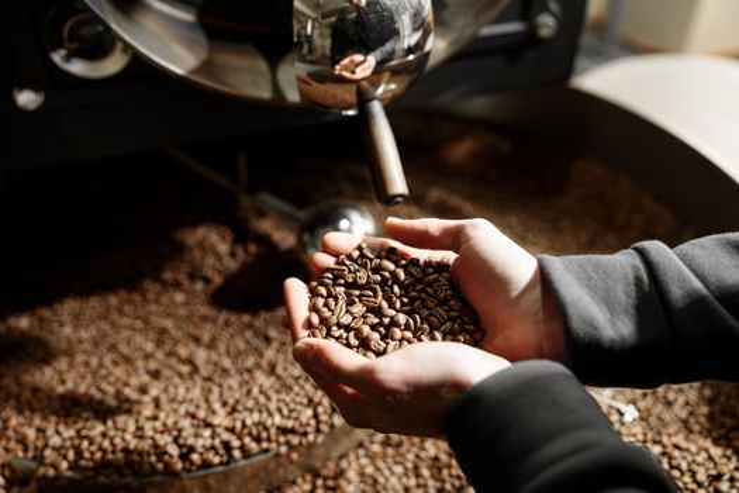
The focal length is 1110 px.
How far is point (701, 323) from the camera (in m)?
0.881
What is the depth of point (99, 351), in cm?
121.7
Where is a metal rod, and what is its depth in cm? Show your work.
Position in the image: (382, 148)
Edges: (363, 82), (396, 203)
Size in the image = √((396 − 363)² + (203 − 82)²) = 125 px
Physical size ≈ 9.5 cm
Depth = focal length × physical size / size in the image = 1110 × 9.5 / 125 = 84.4 cm
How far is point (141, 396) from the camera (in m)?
1.151
